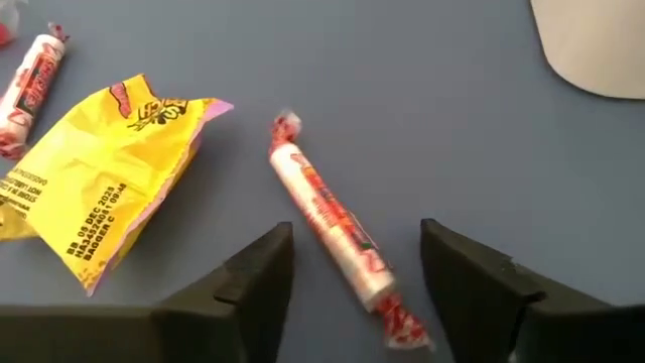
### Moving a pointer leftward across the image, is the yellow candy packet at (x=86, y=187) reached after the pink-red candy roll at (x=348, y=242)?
yes

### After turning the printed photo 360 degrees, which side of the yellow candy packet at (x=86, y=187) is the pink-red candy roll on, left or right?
right

